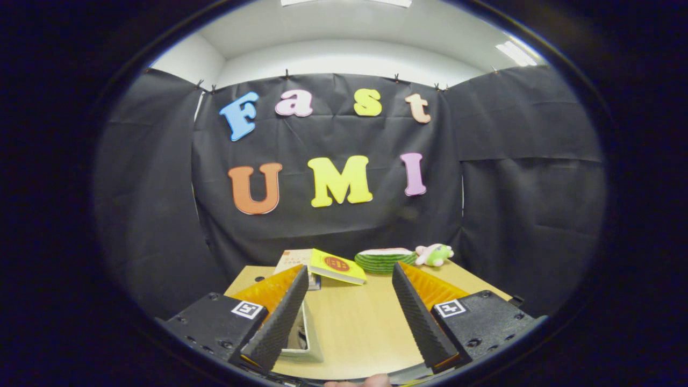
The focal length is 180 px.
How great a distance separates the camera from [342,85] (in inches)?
36.83

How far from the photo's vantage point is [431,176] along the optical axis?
3.572 feet

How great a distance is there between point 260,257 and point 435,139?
146.5 cm

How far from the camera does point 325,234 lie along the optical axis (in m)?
0.977

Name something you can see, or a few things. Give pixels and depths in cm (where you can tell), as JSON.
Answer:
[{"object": "green striped cushion", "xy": [384, 260], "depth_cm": 72.7}, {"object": "white box", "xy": [310, 334]}, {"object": "yellow book", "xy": [337, 266], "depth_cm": 70.6}, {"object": "plush toy", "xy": [434, 253], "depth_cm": 75.1}]

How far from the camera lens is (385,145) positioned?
1.022m

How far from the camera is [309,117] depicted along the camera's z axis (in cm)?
92.6

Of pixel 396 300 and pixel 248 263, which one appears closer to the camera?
pixel 396 300

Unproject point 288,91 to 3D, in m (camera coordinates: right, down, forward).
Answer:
(-0.393, -0.805, 0.876)

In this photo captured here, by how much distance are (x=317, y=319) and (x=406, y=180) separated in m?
0.956

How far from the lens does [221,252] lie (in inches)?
34.48

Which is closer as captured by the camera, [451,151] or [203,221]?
[203,221]

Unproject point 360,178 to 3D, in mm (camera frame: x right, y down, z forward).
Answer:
(63, -148, 1001)

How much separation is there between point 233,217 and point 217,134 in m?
0.633

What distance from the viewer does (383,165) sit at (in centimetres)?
102.4

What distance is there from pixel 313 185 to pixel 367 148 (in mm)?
405

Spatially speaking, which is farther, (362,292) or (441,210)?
(441,210)

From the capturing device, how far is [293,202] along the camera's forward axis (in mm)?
945
